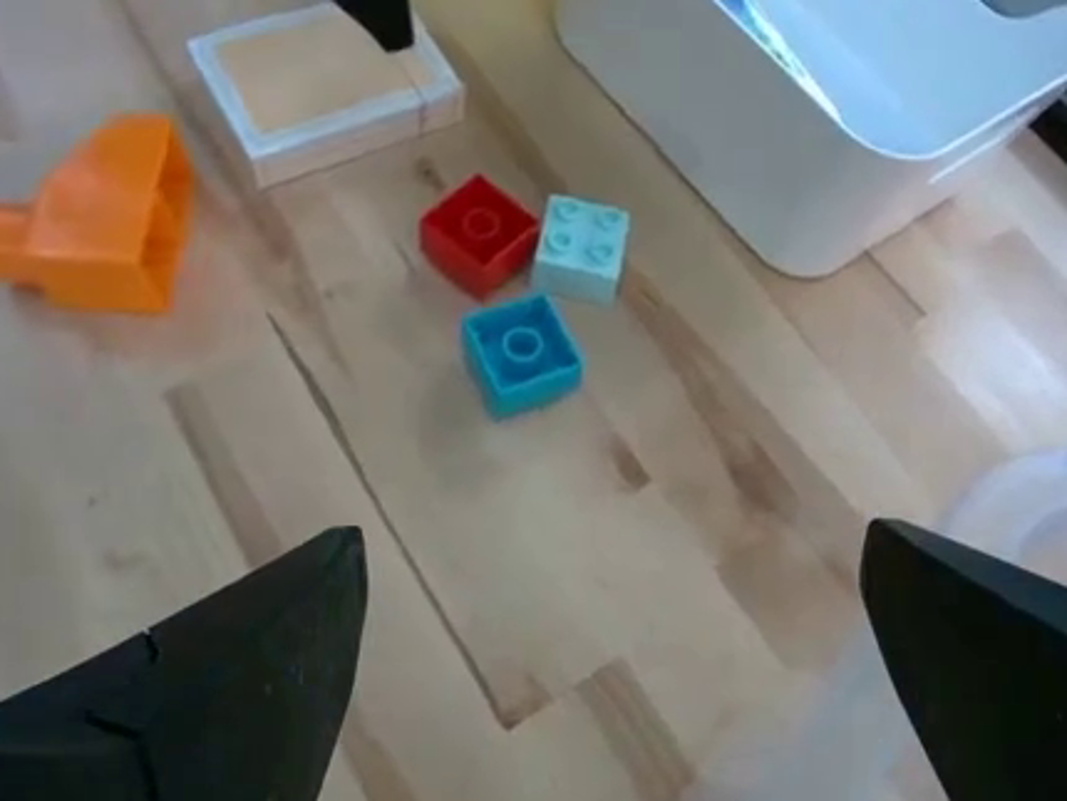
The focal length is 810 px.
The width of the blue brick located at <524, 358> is 37 millimetres.
